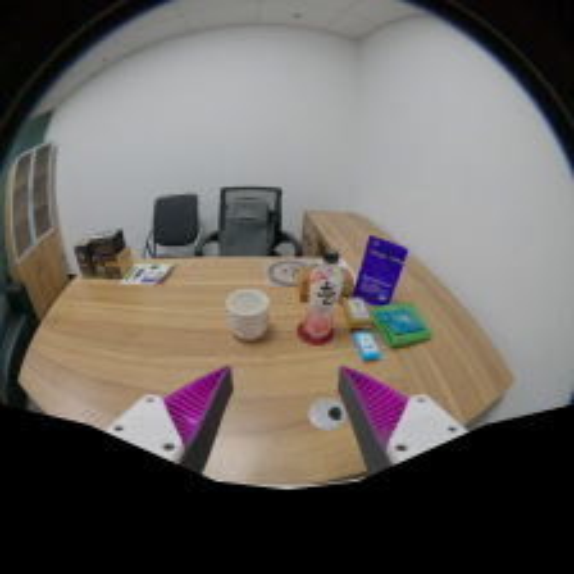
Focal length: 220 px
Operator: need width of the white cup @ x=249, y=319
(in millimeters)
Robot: 79 millimeters
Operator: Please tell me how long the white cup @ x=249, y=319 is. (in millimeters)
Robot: 113 millimeters
